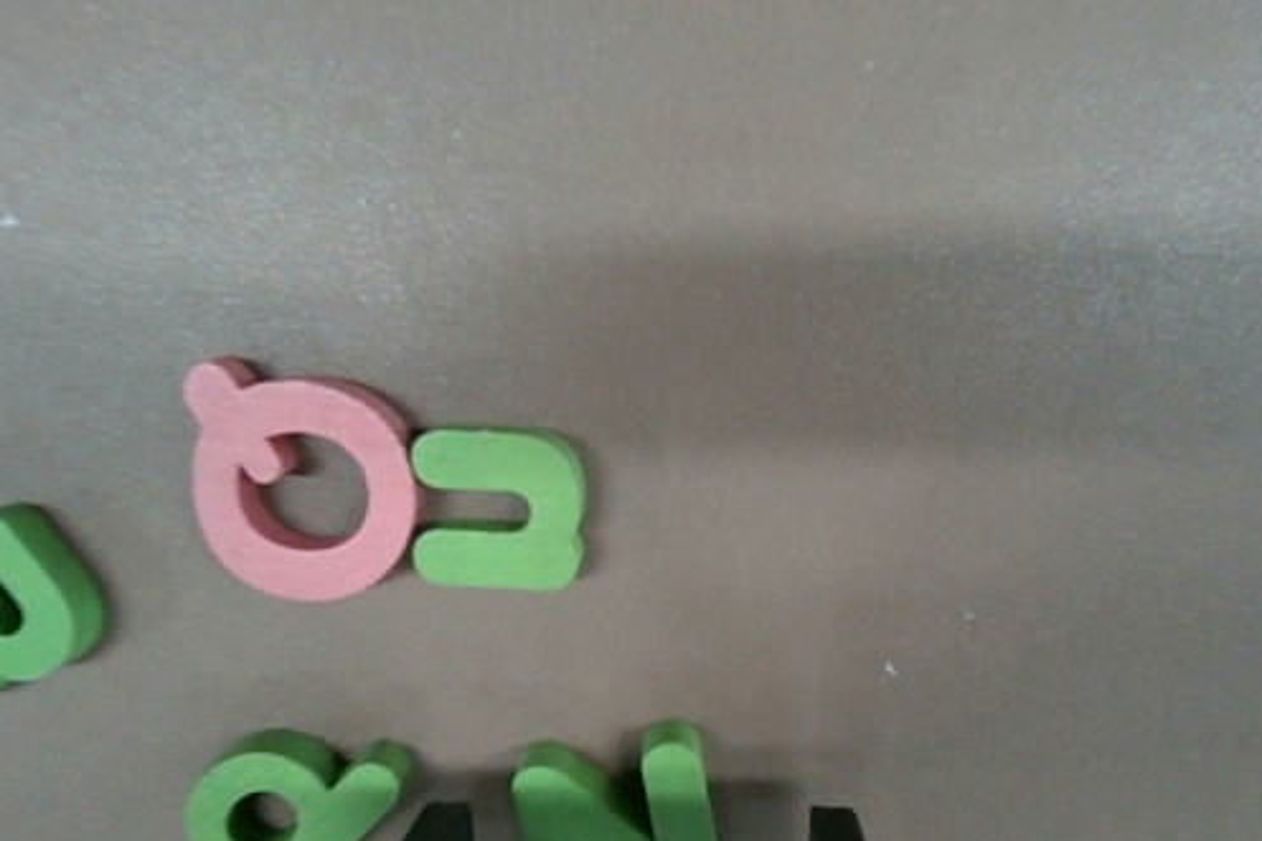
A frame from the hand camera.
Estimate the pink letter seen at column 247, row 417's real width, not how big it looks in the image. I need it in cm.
3.2cm
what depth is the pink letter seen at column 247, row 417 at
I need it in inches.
5.5in
